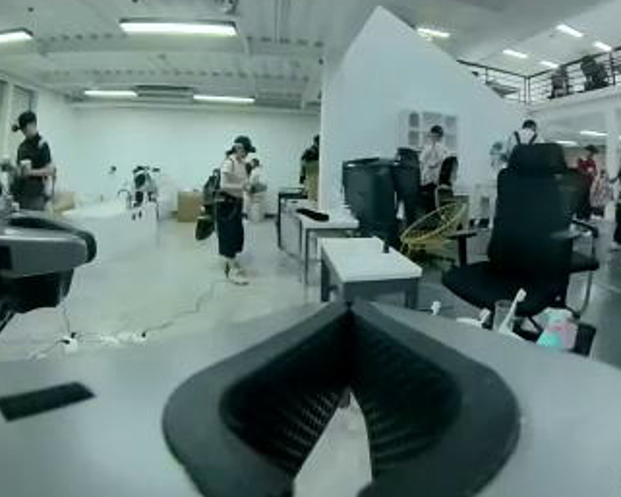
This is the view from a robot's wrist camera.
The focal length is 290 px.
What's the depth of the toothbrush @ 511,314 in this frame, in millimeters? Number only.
741
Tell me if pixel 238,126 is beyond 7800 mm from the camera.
No.
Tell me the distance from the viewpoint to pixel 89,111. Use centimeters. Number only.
478.8
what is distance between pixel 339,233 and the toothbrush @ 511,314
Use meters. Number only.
1.885
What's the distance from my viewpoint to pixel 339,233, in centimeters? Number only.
256.8
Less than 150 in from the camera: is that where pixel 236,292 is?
Yes.
